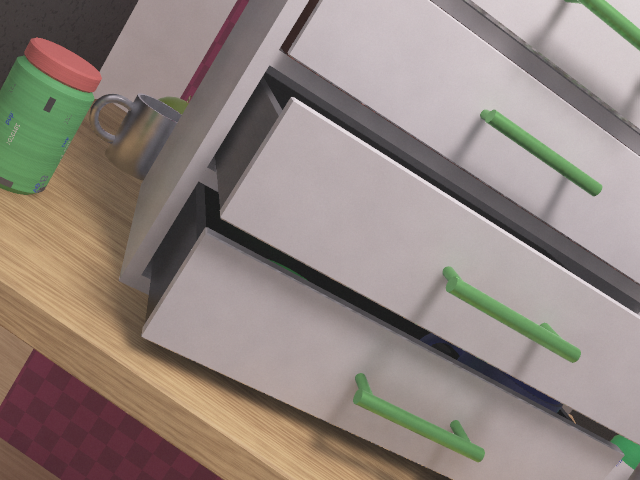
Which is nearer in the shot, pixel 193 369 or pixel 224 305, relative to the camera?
pixel 224 305

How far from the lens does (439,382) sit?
0.516 meters

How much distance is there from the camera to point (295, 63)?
1.665 ft

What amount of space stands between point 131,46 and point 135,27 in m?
0.086

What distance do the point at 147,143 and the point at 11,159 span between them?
0.753 ft

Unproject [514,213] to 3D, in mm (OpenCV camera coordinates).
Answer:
(160, -22, 582)

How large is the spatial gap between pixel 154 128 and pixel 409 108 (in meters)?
0.349

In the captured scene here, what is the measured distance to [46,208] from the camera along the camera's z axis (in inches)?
22.96

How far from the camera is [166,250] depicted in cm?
55.3

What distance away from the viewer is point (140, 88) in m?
3.262

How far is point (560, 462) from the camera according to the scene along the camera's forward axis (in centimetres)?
56.4

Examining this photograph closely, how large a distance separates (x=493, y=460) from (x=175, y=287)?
0.286 meters

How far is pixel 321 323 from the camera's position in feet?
1.580

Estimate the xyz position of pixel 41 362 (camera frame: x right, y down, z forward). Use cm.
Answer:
(-58.8, 25.9, 148.9)

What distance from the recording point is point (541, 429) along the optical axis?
21.59 inches

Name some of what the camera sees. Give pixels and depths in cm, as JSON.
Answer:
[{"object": "jar", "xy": [41, 113], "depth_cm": 54.4}]

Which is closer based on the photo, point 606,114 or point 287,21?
point 287,21

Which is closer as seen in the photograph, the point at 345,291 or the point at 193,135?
the point at 193,135
